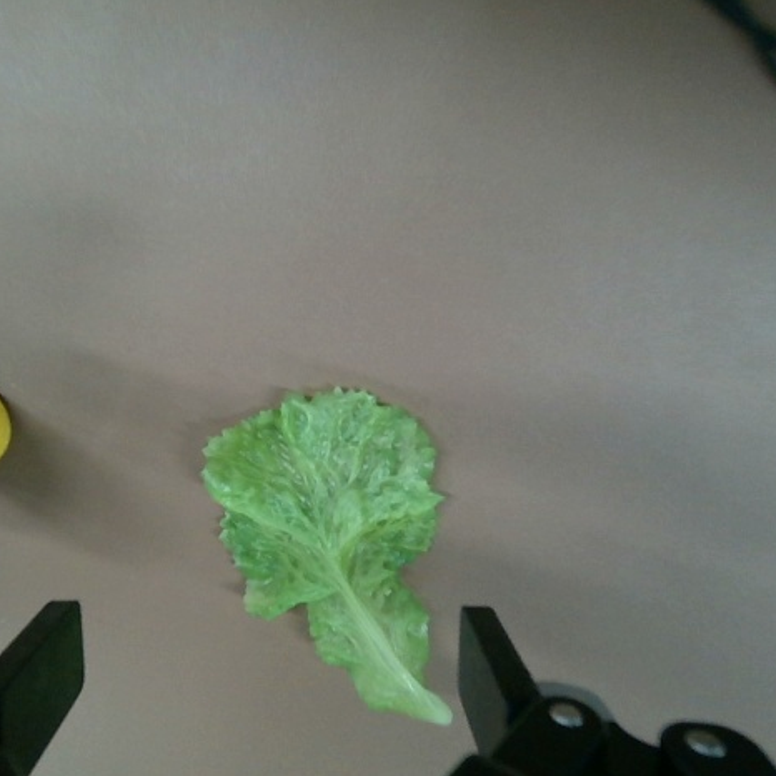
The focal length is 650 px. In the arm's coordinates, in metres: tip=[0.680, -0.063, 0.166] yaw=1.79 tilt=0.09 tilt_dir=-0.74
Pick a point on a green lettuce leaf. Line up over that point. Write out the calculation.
Green lettuce leaf: pixel (320, 478)
Where the gripper would land: (316, 458)
Offset right in the image ≈ 0.002 m
Offset up in the image ≈ -0.010 m
Image right, in the arm's axes = (cos(yaw), sin(yaw)) = (cos(1.79), sin(1.79)) = (-0.217, 0.976)
Image up, in the arm's axes = (-sin(yaw), cos(yaw)) = (-0.976, -0.217)
Move = offset right · image right + offset up · image up = 0.002 · (-0.217, 0.976) + (-0.010) · (-0.976, -0.217) = (0.009, 0.004) m
Goal = tip + move = (0.680, -0.063) + (0.009, 0.004) = (0.689, -0.059) m
Distance to move = √(0.009² + 0.004²) = 0.010 m
Lined up to begin with (within 0.02 m)? 0.010 < 0.02, so yes
